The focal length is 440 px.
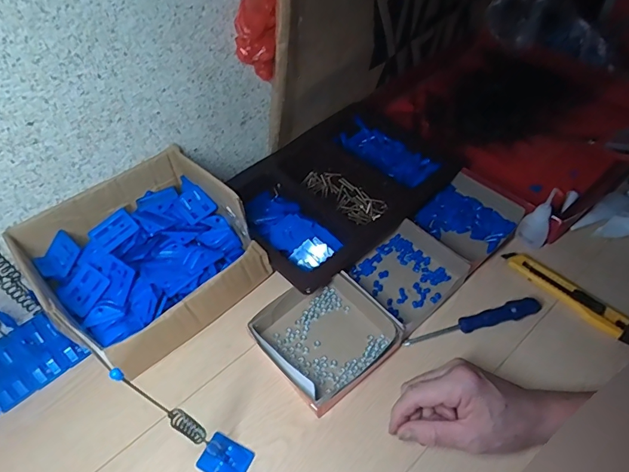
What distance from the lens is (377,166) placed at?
25.10 inches

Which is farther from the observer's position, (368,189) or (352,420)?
(368,189)

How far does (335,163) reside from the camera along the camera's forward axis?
641mm

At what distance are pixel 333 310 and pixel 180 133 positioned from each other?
0.885ft

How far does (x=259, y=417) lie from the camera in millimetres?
444

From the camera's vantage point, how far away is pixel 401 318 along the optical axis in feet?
1.659

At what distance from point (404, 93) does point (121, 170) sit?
1.503 feet

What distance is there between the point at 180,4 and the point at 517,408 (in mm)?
480

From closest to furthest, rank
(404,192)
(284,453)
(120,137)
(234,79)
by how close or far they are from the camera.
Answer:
(284,453) < (120,137) < (234,79) < (404,192)

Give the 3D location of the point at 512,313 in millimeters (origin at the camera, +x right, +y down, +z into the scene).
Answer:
(217, 85, 486)

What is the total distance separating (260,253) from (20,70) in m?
0.270

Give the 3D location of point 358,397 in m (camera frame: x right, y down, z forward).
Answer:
(0.045, 0.163, 0.448)

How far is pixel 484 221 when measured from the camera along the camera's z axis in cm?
58.8

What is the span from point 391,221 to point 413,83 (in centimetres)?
27.3

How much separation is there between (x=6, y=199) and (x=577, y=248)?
663 mm

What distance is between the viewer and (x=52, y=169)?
17.11 inches

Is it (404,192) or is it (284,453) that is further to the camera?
(404,192)

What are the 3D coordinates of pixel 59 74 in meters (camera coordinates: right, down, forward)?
(-0.224, -0.141, 0.389)

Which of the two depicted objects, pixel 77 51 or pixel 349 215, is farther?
pixel 349 215

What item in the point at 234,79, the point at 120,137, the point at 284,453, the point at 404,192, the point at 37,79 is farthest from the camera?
the point at 404,192

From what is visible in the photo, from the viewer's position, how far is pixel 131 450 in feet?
1.392

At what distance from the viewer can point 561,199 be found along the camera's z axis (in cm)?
62.1

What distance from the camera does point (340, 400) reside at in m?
0.442
